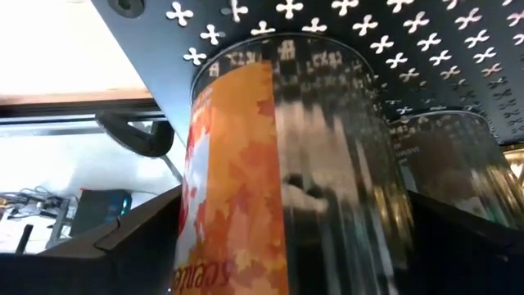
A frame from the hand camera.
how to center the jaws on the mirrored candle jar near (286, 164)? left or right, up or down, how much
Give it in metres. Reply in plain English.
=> 0.006 m to the left and 0.030 m up to line up with the mirrored candle jar near (286, 164).
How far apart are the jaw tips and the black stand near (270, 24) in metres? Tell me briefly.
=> I estimate 0.064 m.
